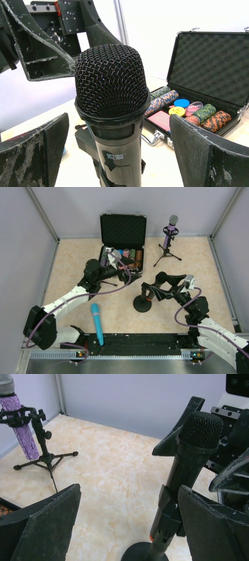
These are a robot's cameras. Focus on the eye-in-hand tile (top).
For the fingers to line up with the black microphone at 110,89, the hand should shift 0.3 cm left.
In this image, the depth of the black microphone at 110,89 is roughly 8.9 cm.
